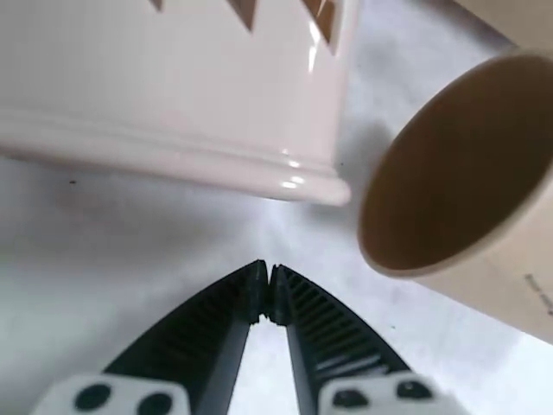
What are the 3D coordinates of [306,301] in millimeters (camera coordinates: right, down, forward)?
(6, 26, 110)

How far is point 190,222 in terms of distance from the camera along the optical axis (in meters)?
0.15

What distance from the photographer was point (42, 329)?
0.13m

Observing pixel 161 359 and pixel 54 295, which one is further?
pixel 54 295

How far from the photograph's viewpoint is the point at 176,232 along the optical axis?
0.15 meters

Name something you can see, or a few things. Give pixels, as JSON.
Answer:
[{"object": "open-mouthed cup", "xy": [449, 190]}, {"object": "basket", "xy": [164, 86]}]

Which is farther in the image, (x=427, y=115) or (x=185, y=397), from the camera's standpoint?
(x=427, y=115)

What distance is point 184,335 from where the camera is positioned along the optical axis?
9.4 cm

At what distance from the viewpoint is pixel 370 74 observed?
7.18 inches

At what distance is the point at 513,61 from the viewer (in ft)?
0.42

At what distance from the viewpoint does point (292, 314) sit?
104 millimetres

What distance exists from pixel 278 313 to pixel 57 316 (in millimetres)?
80

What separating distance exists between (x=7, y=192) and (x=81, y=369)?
0.07 m

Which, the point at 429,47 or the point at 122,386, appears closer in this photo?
the point at 122,386

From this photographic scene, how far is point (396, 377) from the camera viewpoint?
0.08 meters

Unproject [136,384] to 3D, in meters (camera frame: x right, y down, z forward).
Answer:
(-0.029, 0.034, 0.075)

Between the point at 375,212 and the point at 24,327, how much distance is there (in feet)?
0.44

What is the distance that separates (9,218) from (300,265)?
10.7 centimetres
